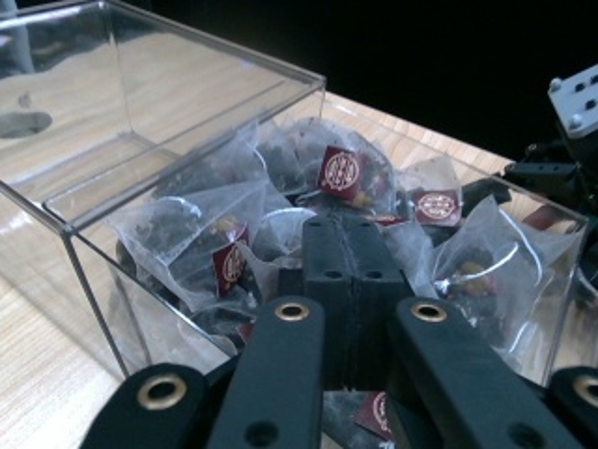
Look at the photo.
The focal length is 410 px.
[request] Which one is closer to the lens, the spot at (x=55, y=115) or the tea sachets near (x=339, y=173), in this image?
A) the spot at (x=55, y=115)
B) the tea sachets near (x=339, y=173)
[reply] B) the tea sachets near (x=339, y=173)
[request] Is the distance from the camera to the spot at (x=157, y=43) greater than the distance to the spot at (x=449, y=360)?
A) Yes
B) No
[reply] A) Yes
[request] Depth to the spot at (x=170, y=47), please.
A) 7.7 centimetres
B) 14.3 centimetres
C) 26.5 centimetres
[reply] C) 26.5 centimetres
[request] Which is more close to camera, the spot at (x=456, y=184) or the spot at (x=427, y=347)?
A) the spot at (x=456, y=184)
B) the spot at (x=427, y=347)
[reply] B) the spot at (x=427, y=347)
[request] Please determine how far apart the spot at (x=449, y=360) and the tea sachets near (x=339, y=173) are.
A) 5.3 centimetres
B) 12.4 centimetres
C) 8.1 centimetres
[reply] B) 12.4 centimetres
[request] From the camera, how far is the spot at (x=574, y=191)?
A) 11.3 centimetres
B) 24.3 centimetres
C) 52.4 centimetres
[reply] B) 24.3 centimetres
